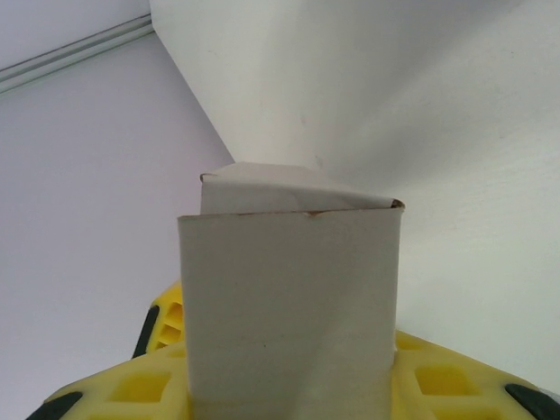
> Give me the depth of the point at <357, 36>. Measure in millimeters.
259 mm.
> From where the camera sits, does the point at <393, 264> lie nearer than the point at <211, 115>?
Yes.
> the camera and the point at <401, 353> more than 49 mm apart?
Yes.
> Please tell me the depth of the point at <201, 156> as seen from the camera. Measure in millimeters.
736 mm.
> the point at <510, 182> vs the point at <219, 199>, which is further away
The point at <510, 182>.
